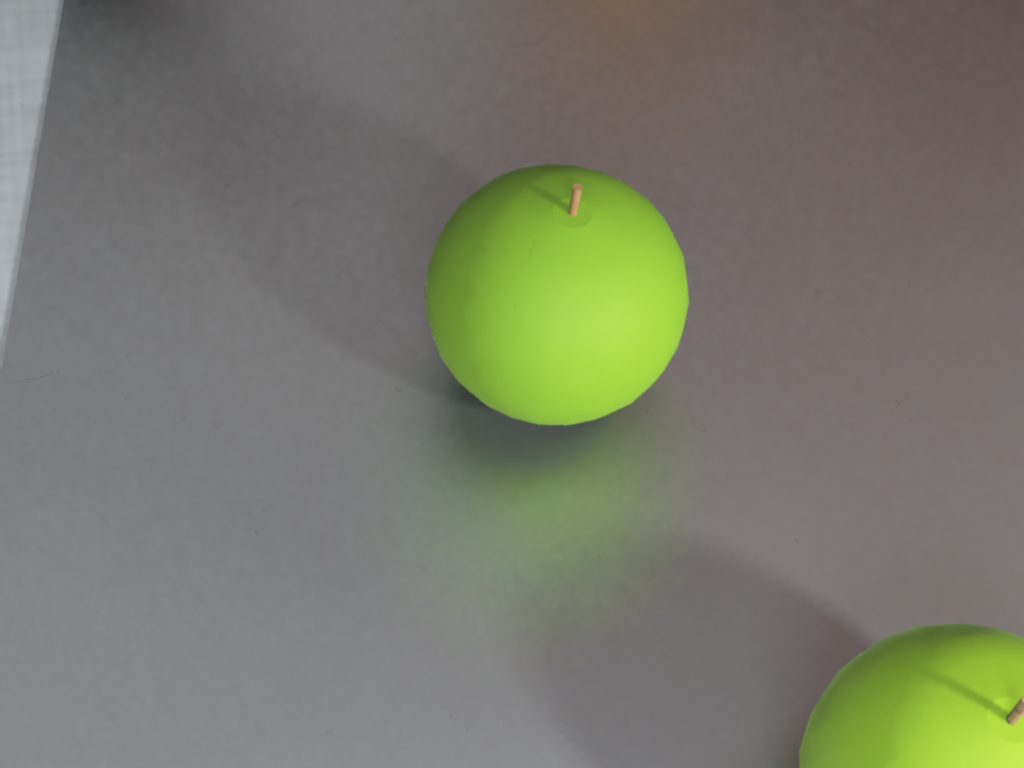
range to the spot at pixel x=15, y=511: 46 cm.
more distant: the spot at pixel x=665, y=319 or the spot at pixel x=958, y=689: The spot at pixel x=665, y=319.
the spot at pixel x=59, y=231 to the spot at pixel x=855, y=730 dist: 29 cm.
measured depth of the spot at pixel x=855, y=730: 38 cm.
